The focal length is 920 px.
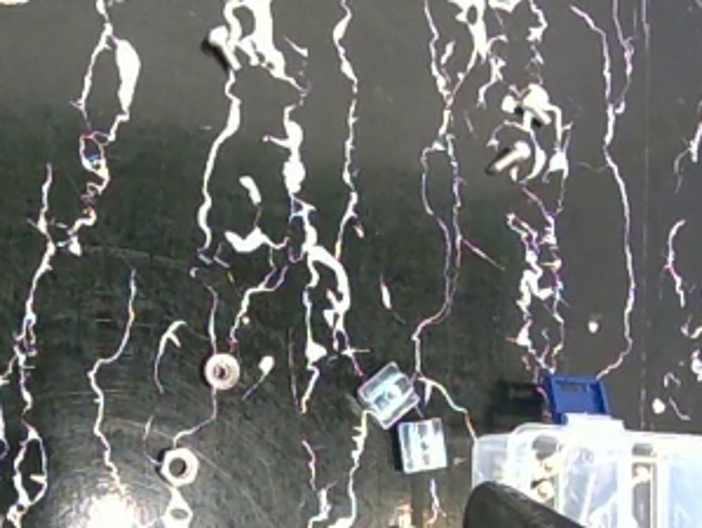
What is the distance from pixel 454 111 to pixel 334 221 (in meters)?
0.077

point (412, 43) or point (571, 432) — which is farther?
point (412, 43)

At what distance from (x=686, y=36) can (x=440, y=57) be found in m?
0.139

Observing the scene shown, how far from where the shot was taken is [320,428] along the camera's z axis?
35.2 centimetres

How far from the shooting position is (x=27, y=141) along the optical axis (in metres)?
0.324

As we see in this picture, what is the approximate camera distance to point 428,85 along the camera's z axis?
1.331ft

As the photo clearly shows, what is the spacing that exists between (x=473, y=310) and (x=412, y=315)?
0.096 ft

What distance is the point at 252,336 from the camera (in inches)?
13.68

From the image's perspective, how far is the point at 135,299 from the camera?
0.330 metres

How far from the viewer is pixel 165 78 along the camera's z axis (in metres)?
0.353

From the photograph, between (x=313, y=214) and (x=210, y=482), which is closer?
(x=210, y=482)

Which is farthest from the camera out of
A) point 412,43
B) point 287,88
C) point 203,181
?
point 412,43

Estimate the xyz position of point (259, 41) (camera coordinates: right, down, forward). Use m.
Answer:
(-0.037, -0.087, 0.374)

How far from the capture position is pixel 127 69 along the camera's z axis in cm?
34.7

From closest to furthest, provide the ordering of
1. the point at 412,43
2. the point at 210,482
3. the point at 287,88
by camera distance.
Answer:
the point at 210,482 < the point at 287,88 < the point at 412,43

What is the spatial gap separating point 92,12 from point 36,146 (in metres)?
0.057

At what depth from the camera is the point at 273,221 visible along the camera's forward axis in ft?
1.185

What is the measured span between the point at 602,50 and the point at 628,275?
0.104 m

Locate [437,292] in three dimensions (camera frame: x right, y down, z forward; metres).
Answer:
(0.035, 0.012, 0.388)

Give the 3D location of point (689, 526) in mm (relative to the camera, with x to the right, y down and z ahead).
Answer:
(151, 119, 423)

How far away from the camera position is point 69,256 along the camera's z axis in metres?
0.322

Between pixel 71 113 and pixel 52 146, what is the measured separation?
0.015m

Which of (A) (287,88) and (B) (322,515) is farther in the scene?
(A) (287,88)
